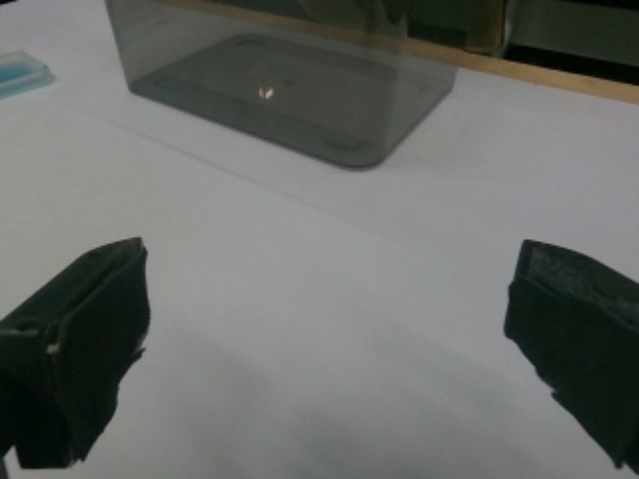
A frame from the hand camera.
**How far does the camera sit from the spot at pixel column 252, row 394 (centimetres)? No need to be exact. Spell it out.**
Sixteen centimetres

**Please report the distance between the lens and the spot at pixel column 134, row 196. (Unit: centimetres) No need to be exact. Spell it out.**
Twenty-four centimetres

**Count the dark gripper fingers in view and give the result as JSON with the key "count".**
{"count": 2}

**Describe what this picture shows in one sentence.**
Two dark gripper fingers reach over a mostly empty white surface, with a translucent grey bin near the top and part of a small light-blue item at the left edge.

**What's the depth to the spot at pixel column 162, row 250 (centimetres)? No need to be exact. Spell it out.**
Twenty-one centimetres

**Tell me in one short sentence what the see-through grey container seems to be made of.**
It seems to be made of tinted, translucent plastic.

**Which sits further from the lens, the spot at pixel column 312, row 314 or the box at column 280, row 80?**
The box at column 280, row 80

